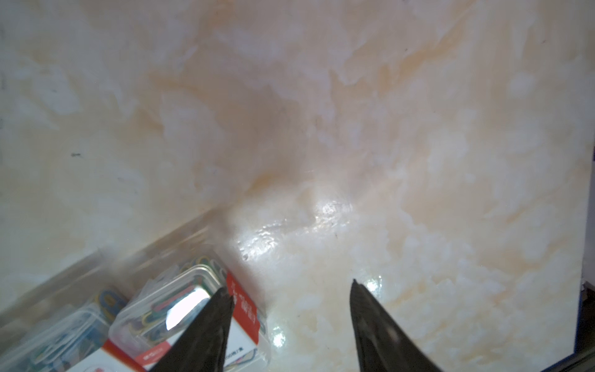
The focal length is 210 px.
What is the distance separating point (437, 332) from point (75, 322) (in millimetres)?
243

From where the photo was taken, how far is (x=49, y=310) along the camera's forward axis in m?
0.114

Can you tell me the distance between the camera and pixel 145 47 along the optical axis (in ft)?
0.285

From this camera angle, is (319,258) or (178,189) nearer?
(178,189)

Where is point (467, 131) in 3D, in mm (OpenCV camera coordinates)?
(104, -27, 122)

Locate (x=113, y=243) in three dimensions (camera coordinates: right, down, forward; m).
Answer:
(-0.092, 0.031, 0.109)

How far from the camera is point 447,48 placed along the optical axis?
4.19 inches

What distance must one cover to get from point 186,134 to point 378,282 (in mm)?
149

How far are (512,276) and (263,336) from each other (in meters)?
0.201

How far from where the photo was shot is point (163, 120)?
9.6 cm

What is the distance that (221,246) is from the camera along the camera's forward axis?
11.9cm

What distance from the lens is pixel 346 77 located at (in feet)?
0.337

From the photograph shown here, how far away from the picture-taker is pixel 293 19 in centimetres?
9.2

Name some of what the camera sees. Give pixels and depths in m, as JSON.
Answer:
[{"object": "end case", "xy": [174, 312], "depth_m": 0.100}]

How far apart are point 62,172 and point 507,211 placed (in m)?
0.264

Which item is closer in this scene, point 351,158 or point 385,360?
point 385,360

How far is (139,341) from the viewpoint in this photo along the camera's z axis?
0.100 meters
